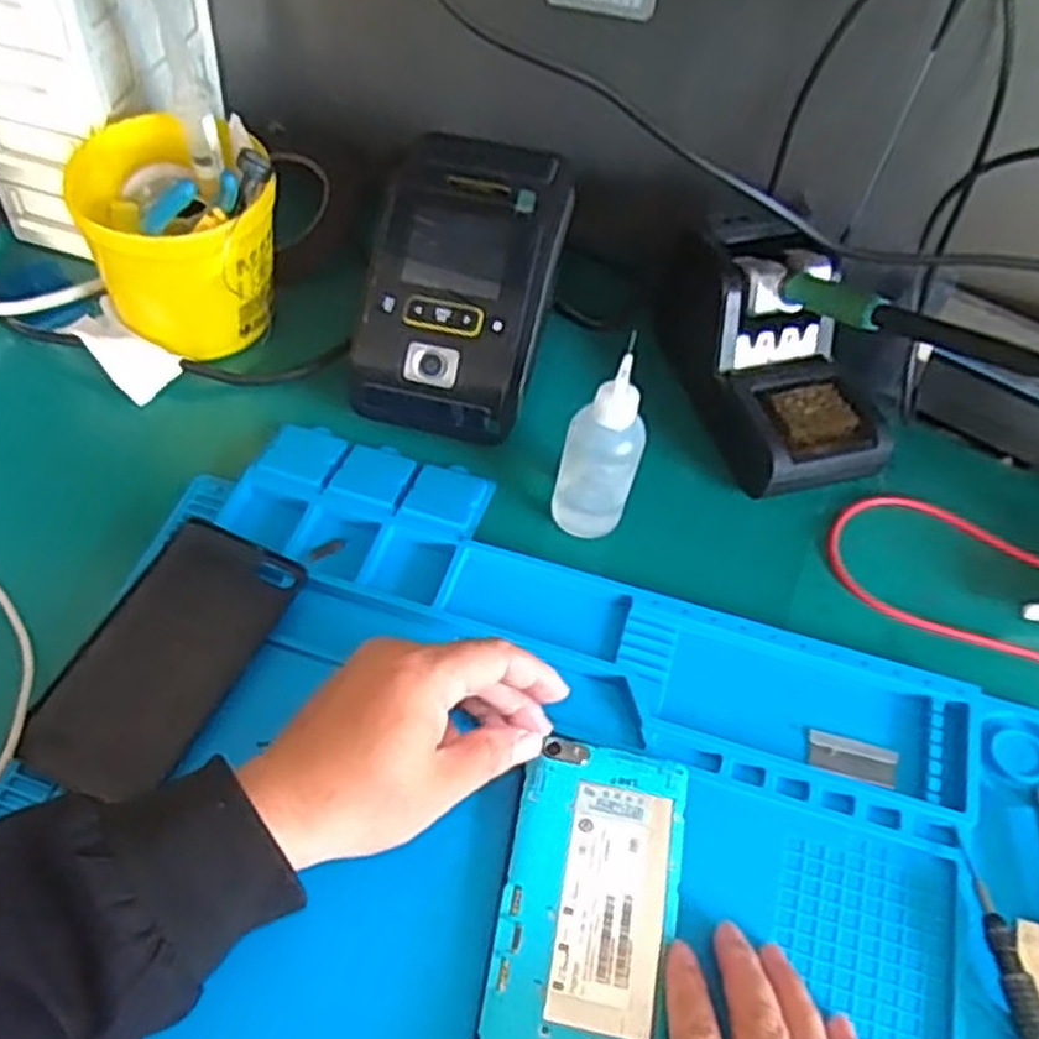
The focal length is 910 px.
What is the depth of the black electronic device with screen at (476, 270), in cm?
49.7
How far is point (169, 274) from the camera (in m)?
0.466
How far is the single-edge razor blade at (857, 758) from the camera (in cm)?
41.3
